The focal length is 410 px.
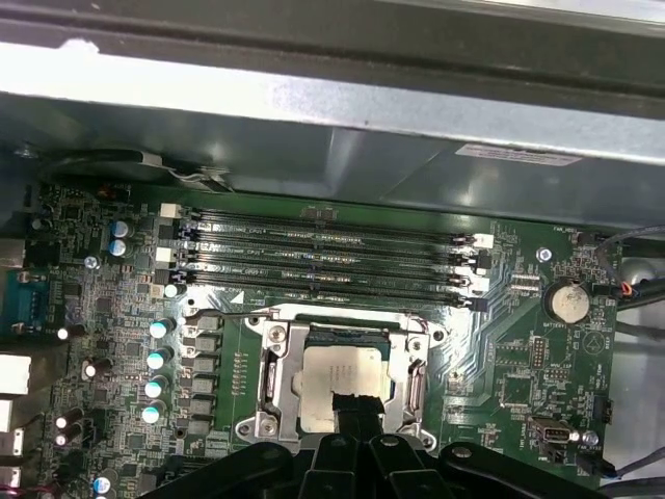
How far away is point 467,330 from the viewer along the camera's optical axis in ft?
0.705

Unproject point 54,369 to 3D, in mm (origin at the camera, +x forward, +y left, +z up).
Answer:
(195, 132, -55)

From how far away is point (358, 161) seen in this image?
0.431 feet

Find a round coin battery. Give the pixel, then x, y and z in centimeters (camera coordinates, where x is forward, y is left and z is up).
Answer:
[568, 300], at (21.1, -12.3, -2.3)

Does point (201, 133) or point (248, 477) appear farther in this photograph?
point (201, 133)

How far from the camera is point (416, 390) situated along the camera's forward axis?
0.682 feet

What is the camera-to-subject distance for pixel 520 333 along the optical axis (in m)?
0.217

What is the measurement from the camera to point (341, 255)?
8.25 inches

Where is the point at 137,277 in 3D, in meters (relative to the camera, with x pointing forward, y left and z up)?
(0.207, 0.097, -0.011)

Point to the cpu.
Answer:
(339, 377)

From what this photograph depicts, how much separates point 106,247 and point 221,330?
0.071 metres

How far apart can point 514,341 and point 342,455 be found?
147 millimetres

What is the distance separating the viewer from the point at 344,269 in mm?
210

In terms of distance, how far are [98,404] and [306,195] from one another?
14.9 cm

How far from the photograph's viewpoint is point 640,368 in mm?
236

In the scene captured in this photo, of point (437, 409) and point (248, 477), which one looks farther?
point (437, 409)

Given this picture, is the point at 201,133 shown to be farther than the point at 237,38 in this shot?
Yes

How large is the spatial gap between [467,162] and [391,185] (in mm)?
49

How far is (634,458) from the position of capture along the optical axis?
236 mm
